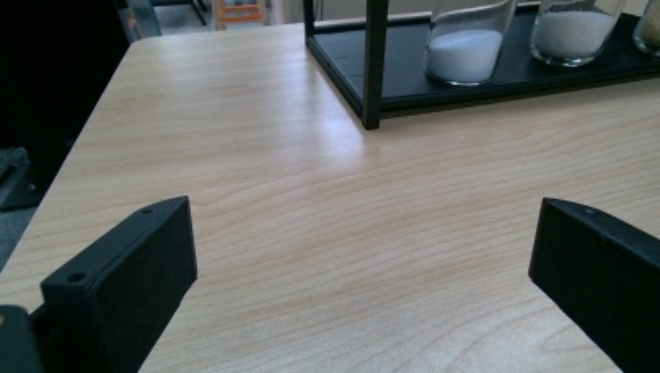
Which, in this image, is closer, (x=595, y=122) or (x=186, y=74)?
(x=595, y=122)

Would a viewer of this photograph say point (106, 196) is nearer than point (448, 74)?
Yes

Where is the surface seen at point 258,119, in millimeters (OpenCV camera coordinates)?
(-54, -51, 268)

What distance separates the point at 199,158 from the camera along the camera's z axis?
0.755 feet

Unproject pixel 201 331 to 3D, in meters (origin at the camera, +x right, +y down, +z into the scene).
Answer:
(-0.051, 0.057, 0.138)

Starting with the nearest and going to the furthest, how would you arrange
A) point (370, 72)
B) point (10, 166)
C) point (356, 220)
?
point (356, 220), point (370, 72), point (10, 166)

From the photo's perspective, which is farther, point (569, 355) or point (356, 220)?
point (356, 220)

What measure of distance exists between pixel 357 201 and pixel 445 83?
149 mm

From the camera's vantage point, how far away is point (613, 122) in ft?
0.834

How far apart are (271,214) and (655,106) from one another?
0.304 metres

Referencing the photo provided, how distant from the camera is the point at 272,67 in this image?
0.350 metres

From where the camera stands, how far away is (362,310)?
5.65 inches

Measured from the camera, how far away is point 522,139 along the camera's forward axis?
240 mm

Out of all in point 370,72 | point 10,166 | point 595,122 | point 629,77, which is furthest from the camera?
point 10,166

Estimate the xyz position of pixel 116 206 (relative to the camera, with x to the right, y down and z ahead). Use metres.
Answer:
(-0.119, 0.011, 0.195)

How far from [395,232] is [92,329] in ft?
0.451

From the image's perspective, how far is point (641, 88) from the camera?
29.7 cm

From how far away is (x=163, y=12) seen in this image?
120.03 inches

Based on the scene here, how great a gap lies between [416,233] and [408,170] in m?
0.052

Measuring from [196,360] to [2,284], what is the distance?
103 mm

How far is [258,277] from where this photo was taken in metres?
0.157

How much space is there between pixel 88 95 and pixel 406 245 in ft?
4.453

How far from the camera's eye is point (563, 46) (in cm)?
29.8
